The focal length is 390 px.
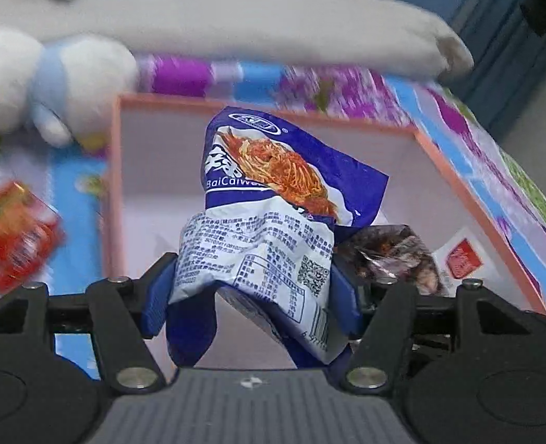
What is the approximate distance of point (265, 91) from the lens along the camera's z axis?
0.500 metres

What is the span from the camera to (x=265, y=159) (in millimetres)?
177

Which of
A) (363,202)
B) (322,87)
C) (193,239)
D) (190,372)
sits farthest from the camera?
(322,87)

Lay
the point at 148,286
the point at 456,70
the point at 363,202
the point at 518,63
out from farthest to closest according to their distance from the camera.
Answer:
the point at 518,63
the point at 456,70
the point at 363,202
the point at 148,286

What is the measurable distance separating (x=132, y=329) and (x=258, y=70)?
18.40 inches

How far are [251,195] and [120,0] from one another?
532 mm

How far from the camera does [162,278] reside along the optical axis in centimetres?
11.8

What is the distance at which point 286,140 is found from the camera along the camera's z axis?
19.2cm

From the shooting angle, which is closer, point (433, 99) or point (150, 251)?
point (150, 251)

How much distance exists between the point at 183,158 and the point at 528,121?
230.4 cm

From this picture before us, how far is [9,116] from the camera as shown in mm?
296

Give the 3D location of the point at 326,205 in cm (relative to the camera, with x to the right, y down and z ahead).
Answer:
(2.5, -0.7, 18.0)

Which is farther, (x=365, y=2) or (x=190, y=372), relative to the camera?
(x=365, y=2)

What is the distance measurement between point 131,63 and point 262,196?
0.270 meters

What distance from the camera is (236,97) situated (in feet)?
1.584

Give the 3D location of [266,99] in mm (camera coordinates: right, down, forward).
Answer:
(-8, -164, 506)

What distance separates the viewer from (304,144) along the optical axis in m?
0.195

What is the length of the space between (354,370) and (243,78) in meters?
0.462

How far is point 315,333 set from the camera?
0.122 m

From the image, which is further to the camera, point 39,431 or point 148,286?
point 148,286

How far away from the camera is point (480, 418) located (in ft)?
0.163

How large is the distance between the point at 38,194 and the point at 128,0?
37.8cm

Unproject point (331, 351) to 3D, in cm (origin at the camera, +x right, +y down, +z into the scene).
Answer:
(2.0, 4.4, 12.6)
